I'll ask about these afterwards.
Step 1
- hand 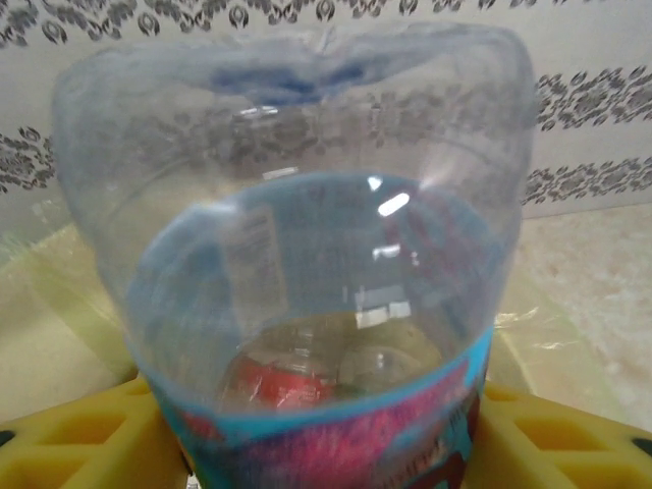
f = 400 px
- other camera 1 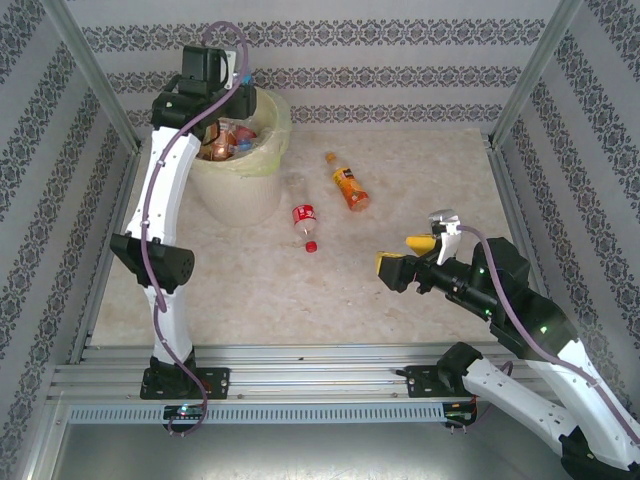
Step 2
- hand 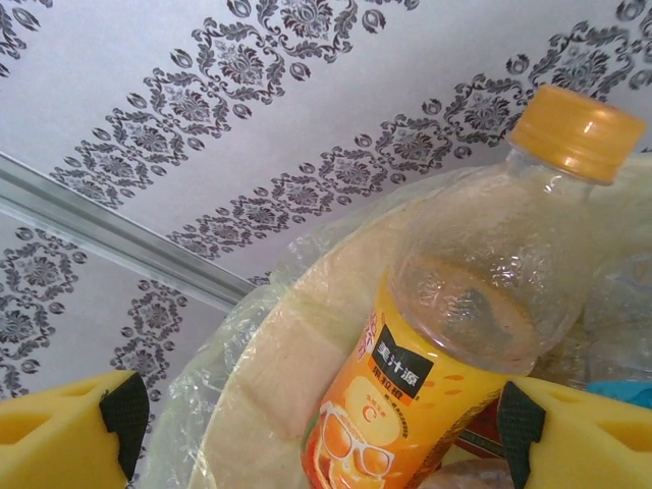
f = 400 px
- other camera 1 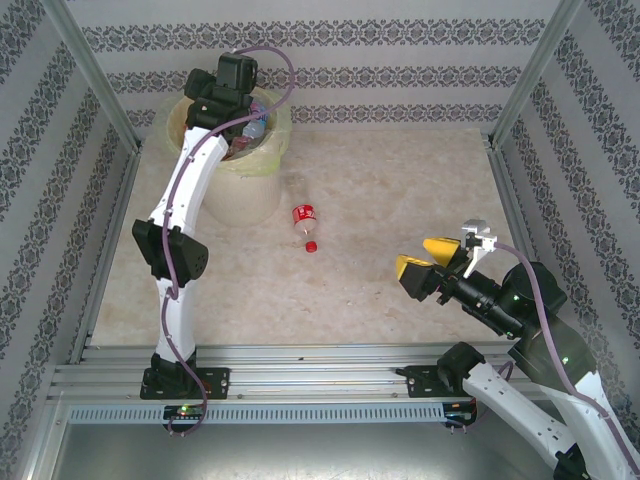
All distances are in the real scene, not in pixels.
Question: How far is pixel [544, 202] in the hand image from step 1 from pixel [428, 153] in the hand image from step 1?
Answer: Around 22.8 cm, point to point.

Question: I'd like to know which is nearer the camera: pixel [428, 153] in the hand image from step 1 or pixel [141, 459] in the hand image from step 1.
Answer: That would be pixel [141, 459] in the hand image from step 1.

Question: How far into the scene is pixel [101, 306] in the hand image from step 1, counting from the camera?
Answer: I'd say 23.3 cm.

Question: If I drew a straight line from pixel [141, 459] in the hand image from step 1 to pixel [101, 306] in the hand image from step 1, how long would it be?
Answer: Just about 19.5 cm.

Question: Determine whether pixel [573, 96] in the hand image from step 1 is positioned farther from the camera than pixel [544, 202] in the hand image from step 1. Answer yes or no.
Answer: no

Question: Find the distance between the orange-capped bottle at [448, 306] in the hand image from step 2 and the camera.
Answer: The depth is 13.1 cm.

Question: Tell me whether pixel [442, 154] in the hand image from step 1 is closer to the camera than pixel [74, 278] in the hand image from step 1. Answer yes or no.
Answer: no

